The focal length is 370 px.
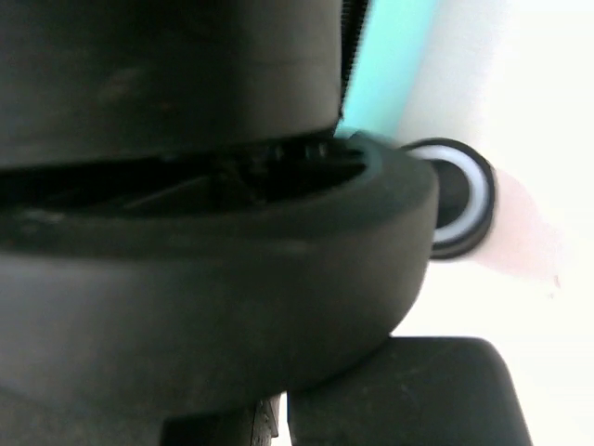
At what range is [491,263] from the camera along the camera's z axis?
0.194 metres

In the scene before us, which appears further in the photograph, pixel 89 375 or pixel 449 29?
pixel 449 29

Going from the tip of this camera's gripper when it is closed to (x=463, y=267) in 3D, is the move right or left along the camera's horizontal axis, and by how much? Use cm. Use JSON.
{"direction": "right", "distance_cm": 9.3}

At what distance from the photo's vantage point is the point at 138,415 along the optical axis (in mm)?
29

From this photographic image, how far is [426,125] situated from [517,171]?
0.056 meters

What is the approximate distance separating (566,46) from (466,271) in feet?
0.413

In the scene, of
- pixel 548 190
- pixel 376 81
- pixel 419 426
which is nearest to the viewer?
pixel 419 426

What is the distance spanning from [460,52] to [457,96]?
2.5 cm

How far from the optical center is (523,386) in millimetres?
185

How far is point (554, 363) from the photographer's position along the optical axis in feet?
0.584

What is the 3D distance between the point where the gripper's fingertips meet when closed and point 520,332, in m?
0.128

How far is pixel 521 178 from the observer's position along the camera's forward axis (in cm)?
19.0

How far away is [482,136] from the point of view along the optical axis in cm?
20.0

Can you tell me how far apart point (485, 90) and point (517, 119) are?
24 millimetres

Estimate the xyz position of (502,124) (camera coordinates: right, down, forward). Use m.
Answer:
(0.107, -0.052, 0.196)

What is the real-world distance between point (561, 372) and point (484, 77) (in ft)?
0.517

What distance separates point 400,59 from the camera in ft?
0.733

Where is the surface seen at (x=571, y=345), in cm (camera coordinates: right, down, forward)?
(12.9, 6.1, 17.5)

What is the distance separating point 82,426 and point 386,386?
2.5 cm

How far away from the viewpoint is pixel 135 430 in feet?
0.093

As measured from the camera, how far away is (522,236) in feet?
0.616

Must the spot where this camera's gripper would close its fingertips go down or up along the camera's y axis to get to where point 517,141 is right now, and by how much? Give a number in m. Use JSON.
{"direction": "up", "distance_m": 0.061}

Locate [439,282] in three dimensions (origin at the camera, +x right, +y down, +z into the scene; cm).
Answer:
(7.6, 3.5, 20.5)

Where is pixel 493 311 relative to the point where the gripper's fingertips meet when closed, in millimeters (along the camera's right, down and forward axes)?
(106, 29, 43)

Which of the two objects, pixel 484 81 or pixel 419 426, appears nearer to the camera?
pixel 419 426

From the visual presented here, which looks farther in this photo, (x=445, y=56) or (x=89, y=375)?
(x=445, y=56)

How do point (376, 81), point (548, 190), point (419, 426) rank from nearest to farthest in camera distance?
point (419, 426)
point (548, 190)
point (376, 81)
